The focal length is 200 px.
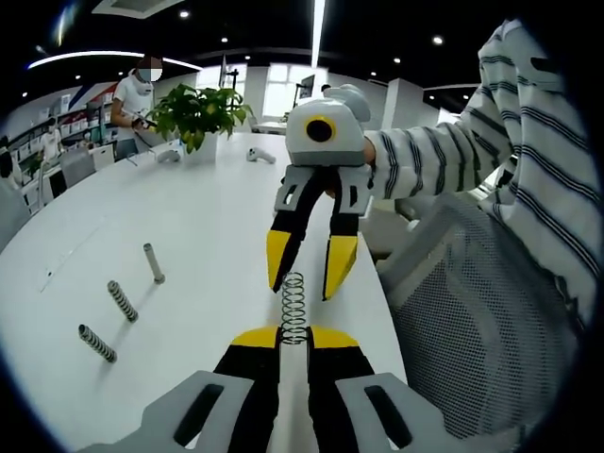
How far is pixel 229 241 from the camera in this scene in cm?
31.4

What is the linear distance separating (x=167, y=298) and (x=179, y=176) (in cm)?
49.1

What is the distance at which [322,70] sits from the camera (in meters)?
4.106

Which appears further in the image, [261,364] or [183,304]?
[183,304]

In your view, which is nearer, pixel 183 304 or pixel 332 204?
pixel 183 304

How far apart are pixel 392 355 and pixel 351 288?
11.0 centimetres

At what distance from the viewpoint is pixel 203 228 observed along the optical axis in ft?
1.085

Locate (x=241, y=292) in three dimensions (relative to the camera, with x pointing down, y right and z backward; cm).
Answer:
(7.0, -7.0, -23.3)

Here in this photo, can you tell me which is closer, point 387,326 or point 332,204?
point 387,326

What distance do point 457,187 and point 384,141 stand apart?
16.3 centimetres

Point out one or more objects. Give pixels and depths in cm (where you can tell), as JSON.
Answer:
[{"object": "potted plant", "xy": [199, 112], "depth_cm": 52.7}, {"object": "spring", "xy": [293, 304]}, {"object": "person", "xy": [135, 99]}]

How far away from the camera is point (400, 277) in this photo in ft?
0.889

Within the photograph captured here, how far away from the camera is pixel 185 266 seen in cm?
24.9

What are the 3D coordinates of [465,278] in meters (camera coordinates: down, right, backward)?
(0.054, 0.206, -0.176)

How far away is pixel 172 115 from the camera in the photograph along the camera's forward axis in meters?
0.502

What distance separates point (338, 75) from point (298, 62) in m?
1.171

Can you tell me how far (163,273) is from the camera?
0.230 m

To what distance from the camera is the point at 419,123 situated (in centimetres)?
377.6
